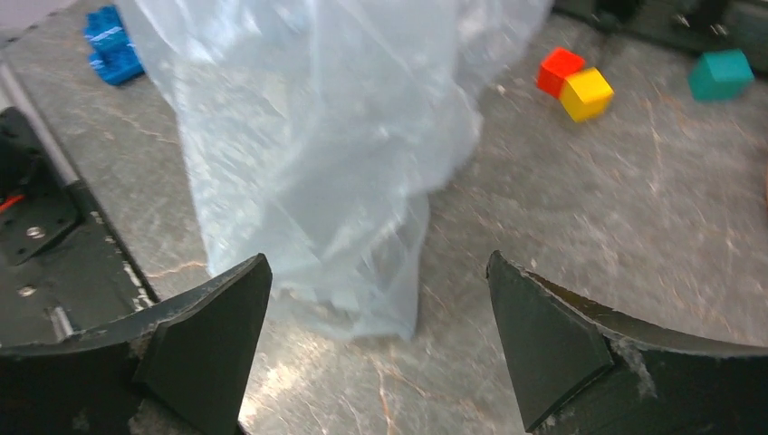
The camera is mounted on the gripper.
Q: Horizontally speaking, does the yellow block at pixel x=588, y=92 need to move left or right to be in the middle of the image?
A: left
Q: Say right or left: which way should the red block at pixel x=563, y=62 move to be centred horizontally in this photo?
A: left
Q: is the small blue toy block at pixel x=721, y=76 left or right of the yellow block at pixel x=588, y=92 in this picture?
A: right
